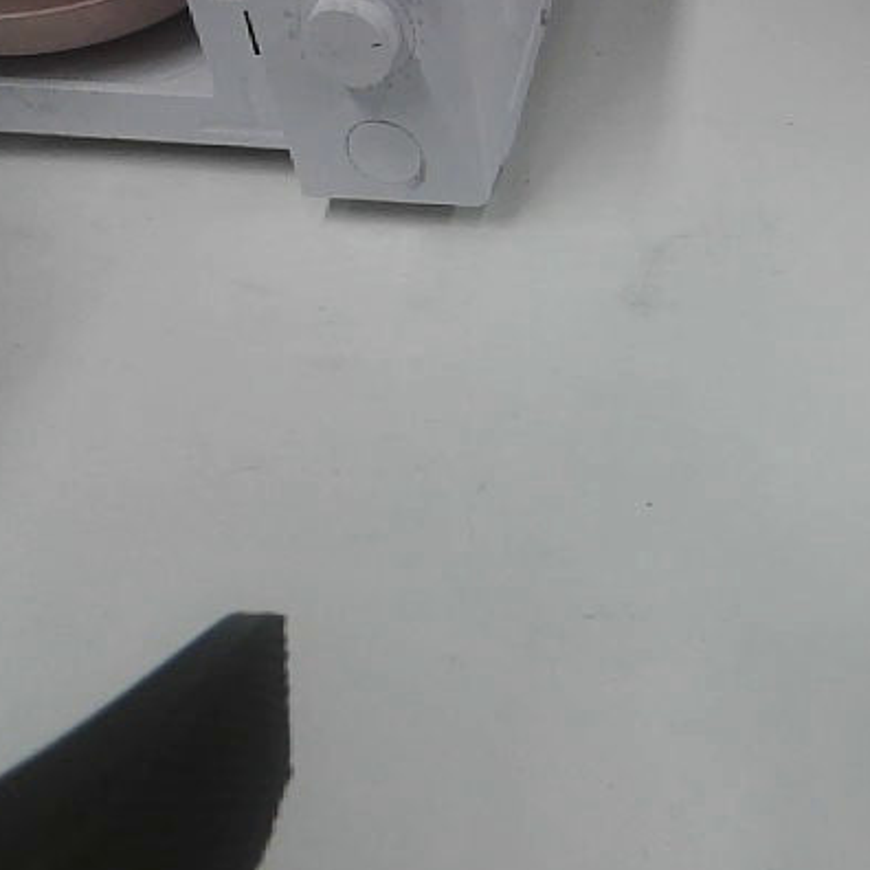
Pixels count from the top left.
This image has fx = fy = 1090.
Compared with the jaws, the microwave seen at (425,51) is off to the left.
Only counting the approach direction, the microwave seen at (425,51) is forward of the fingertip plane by 38 centimeters.
